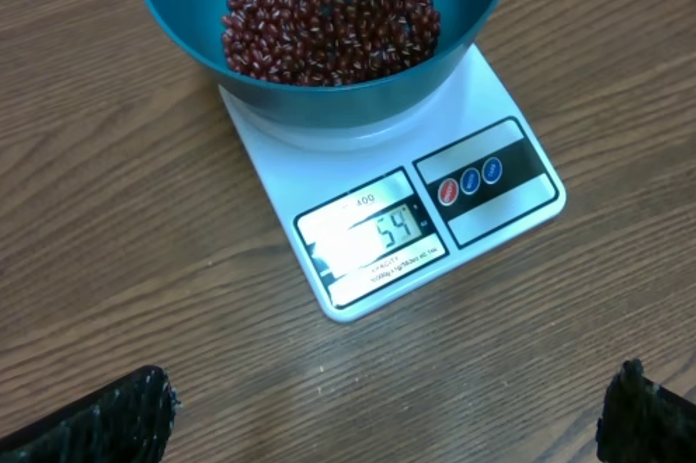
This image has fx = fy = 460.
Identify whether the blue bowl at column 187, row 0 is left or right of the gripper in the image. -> Left
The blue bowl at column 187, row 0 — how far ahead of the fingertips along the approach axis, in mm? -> 175 millimeters
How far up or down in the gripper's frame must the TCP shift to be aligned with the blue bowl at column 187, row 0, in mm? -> 77 millimeters up
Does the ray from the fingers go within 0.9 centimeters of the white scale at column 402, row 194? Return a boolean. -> False
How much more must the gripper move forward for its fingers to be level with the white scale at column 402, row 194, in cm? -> 16.4 centimeters
